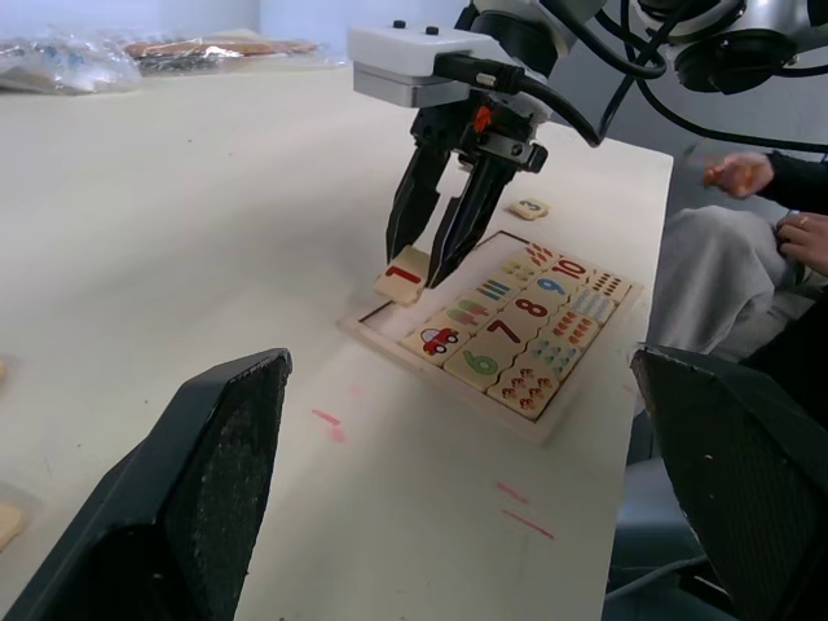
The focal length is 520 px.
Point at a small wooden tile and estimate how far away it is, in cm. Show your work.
Pixel: (401, 283)
Endpoints: (392, 300), (417, 249)
Size in pixels = √((417 − 392)² + (300 − 249)²) = 57 px
True size ≈ 3.4 cm
Distance from the camera = focal length × true size ÷ size in pixels = 520 × 3.4 ÷ 57 = 31.0 cm
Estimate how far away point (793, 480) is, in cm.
6.1
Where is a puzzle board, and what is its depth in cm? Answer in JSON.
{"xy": [510, 335], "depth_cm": 30.9}
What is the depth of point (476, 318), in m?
0.32
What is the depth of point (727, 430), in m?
0.07
